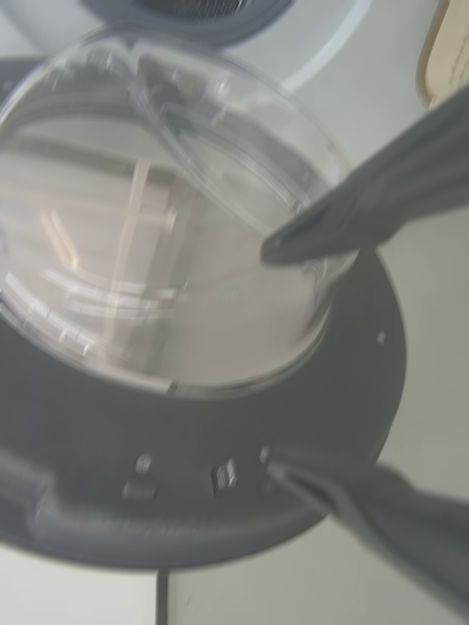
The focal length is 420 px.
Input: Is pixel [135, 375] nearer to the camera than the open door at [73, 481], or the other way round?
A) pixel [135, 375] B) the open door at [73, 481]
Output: B) the open door at [73, 481]
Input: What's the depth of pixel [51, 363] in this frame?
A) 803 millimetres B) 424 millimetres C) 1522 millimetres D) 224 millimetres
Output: D) 224 millimetres
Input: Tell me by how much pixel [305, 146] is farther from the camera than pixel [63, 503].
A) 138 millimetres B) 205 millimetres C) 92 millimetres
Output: B) 205 millimetres
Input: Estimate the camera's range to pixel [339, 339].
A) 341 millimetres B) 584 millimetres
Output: A) 341 millimetres
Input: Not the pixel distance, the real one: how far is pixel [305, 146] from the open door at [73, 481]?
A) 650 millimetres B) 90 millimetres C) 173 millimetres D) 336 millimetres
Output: D) 336 millimetres
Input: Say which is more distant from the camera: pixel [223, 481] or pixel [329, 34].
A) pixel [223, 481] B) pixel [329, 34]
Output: B) pixel [329, 34]
